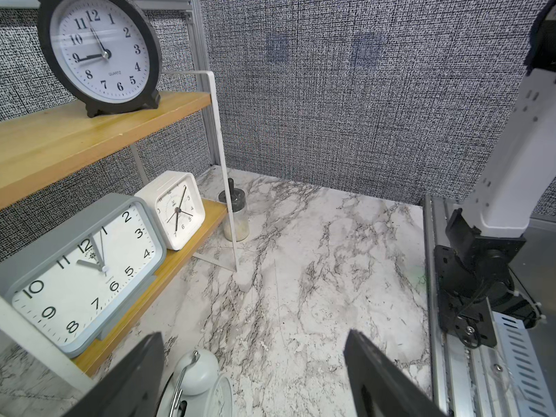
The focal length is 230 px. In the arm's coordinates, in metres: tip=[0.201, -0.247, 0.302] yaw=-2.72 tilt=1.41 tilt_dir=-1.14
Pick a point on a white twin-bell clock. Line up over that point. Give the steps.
White twin-bell clock: pixel (198, 375)
Spot straight below the gripper: below the image
Error right in the image ≈ -0.063 m
Error up in the image ≈ 0.053 m
Image right, in the arm's axes = (cos(yaw), sin(yaw)) = (cos(-2.72), sin(-2.72)) = (-0.912, -0.409)
Image up, in the arm's axes = (-sin(yaw), cos(yaw)) = (0.409, -0.912)
Move = error right × image right + error up × image up = -0.063 × (-0.912, -0.409) + 0.053 × (0.409, -0.912) = (0.079, -0.023) m
Target = tip + move = (0.201, -0.247) + (0.079, -0.023) = (0.280, -0.270) m
Distance to move = √(0.079² + (-0.023)²) = 0.082 m
Already lined up (within 0.02 m)? 0.082 ≥ 0.02, so no
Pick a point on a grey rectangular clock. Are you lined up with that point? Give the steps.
Grey rectangular clock: pixel (83, 274)
Spot straight below the gripper: below the image
Error right in the image ≈ -0.174 m
Error up in the image ≈ 0.108 m
Image right, in the arm's axes = (cos(yaw), sin(yaw)) = (cos(-2.72), sin(-2.72)) = (-0.912, -0.409)
Image up, in the arm's axes = (-sin(yaw), cos(yaw)) = (0.409, -0.912)
Move = error right × image right + error up × image up = -0.174 × (-0.912, -0.409) + 0.108 × (0.409, -0.912) = (0.203, -0.027) m
Target = tip + move = (0.201, -0.247) + (0.203, -0.027) = (0.404, -0.274) m
Distance to move = √(0.203² + (-0.027)²) = 0.205 m
Lined up (within 0.02 m)? 0.205 ≥ 0.02, so no
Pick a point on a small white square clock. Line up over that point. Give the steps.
Small white square clock: pixel (177, 209)
Spot straight below the gripper: below the image
Error right in the image ≈ -0.106 m
Error up in the image ≈ 0.215 m
Image right, in the arm's axes = (cos(yaw), sin(yaw)) = (cos(-2.72), sin(-2.72)) = (-0.912, -0.409)
Image up, in the arm's axes = (-sin(yaw), cos(yaw)) = (0.409, -0.912)
Move = error right × image right + error up × image up = -0.106 × (-0.912, -0.409) + 0.215 × (0.409, -0.912) = (0.185, -0.153) m
Target = tip + move = (0.201, -0.247) + (0.185, -0.153) = (0.386, -0.400) m
Distance to move = √(0.185² + (-0.153)²) = 0.240 m
Already lined up (within 0.02 m)? 0.240 ≥ 0.02, so no
